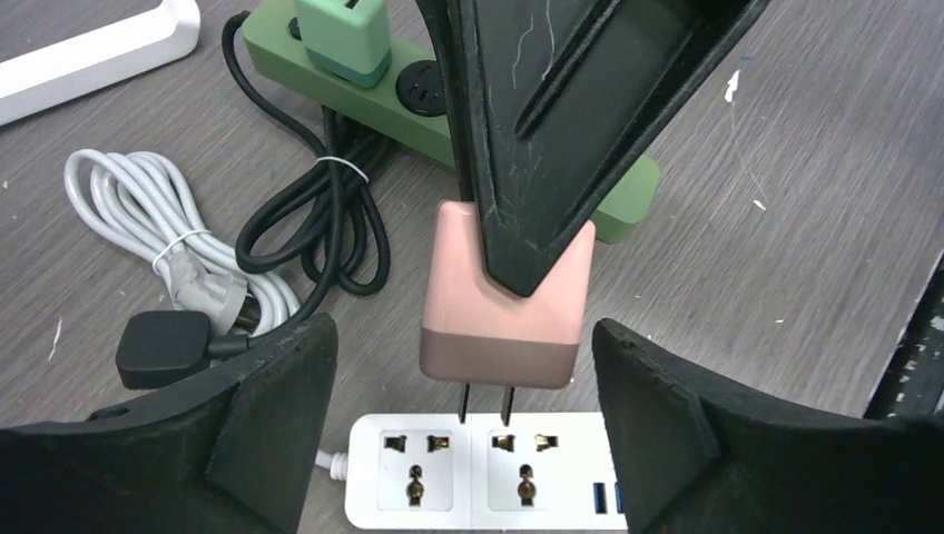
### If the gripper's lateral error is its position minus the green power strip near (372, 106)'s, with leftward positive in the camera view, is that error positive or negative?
negative

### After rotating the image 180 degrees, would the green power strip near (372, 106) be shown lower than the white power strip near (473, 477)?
yes

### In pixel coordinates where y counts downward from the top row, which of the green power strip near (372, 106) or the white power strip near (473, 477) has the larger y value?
the white power strip

